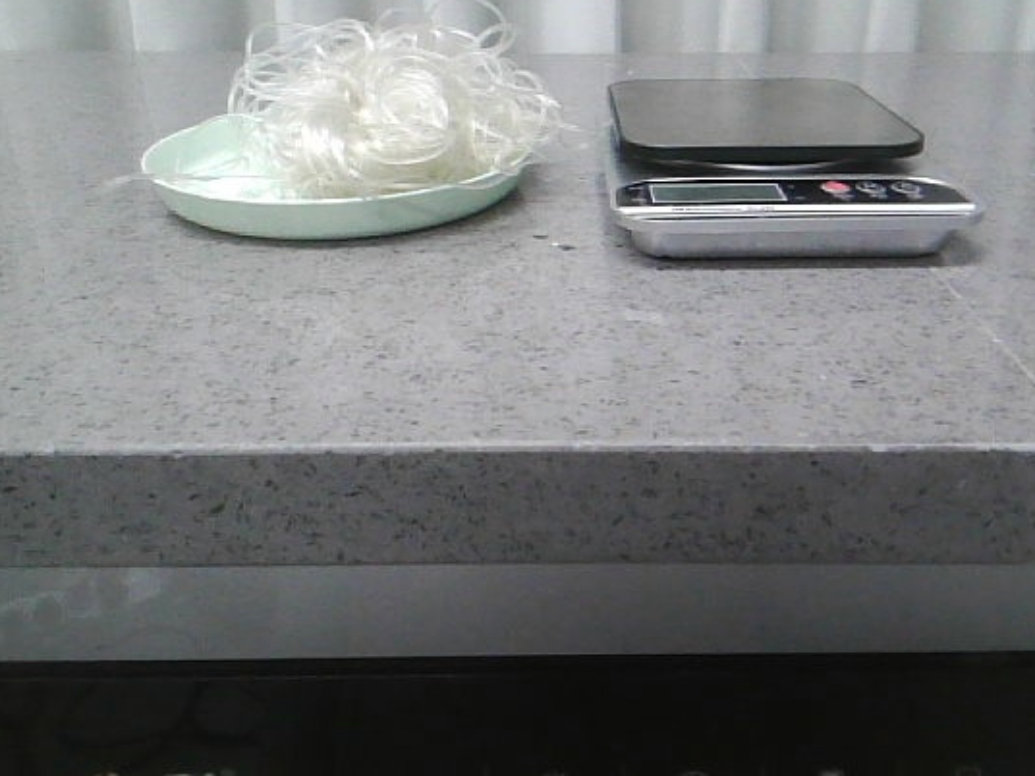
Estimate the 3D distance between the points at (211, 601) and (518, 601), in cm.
9.6
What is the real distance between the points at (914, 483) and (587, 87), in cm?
65.1
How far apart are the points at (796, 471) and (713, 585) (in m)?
0.059
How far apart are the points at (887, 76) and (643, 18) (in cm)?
23.3
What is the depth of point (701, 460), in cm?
25.8
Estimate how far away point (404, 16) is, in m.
0.908
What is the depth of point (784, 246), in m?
0.370
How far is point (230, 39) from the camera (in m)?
0.891
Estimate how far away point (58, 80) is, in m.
0.870
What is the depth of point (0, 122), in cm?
96.9
